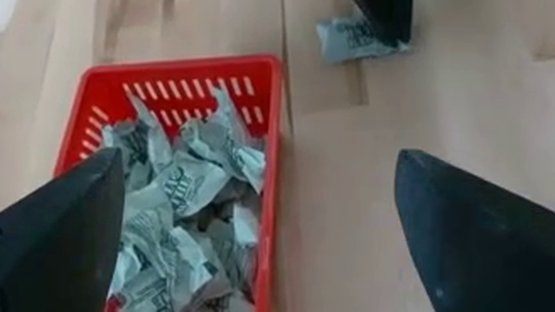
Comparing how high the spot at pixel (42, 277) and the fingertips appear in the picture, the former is lower.
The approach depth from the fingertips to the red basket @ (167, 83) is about 0.183 meters.
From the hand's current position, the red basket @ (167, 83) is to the left.
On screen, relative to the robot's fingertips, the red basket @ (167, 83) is higher.
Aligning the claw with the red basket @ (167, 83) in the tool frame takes 0.035 meters to the left and 0.050 meters down.
